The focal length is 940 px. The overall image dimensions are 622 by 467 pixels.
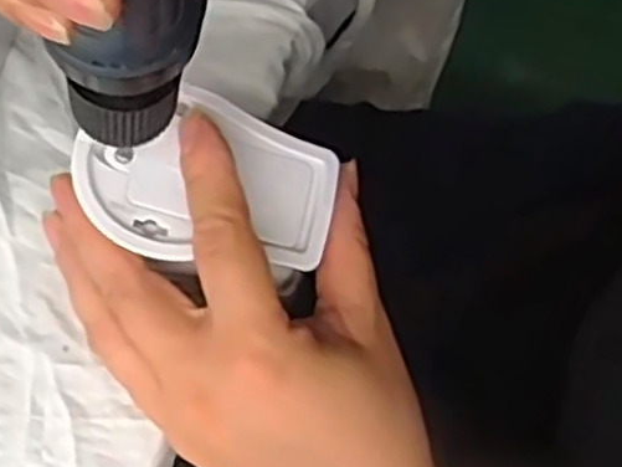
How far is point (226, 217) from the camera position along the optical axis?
296mm

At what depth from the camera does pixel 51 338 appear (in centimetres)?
33.8

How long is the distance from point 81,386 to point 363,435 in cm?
10.7

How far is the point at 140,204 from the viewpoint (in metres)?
0.309

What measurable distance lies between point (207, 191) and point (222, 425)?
7.3 centimetres

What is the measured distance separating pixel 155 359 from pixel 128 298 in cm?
2.2

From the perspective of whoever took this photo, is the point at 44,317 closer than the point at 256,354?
No

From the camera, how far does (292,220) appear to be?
321 mm

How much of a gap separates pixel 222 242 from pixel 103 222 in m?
0.042

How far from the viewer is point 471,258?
530mm

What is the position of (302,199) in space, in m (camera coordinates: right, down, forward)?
(-0.003, -0.012, 0.324)

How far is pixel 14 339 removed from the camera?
0.337 meters

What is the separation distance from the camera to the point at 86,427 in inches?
13.08

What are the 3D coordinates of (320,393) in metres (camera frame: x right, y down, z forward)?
(0.003, 0.048, 0.291)

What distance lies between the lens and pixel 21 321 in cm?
33.9

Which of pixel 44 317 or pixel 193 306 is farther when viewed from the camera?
pixel 44 317

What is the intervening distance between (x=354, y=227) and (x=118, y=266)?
0.083m

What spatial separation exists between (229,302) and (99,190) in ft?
0.193

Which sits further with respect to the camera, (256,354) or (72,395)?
(72,395)

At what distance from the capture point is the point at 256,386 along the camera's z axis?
28.5 cm

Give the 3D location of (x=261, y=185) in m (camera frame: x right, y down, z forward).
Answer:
(-0.017, -0.016, 0.321)
